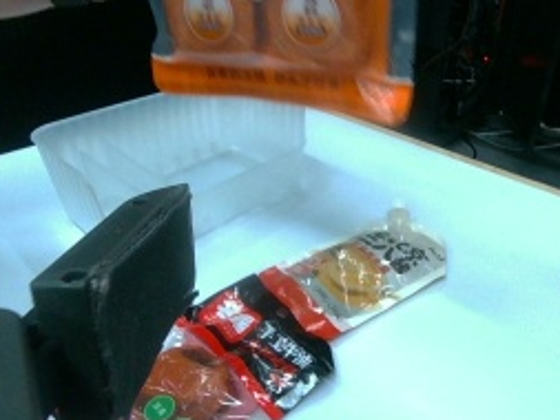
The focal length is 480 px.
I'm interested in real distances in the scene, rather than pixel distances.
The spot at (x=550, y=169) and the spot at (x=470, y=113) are 406 mm apart.
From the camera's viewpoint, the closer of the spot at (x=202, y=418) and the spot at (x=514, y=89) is the spot at (x=202, y=418).
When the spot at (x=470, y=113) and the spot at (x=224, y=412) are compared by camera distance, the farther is the spot at (x=470, y=113).
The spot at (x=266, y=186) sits 497 mm from the camera.
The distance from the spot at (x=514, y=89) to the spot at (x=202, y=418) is 2091 mm.
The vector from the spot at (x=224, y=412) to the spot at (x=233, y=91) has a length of 194 mm.
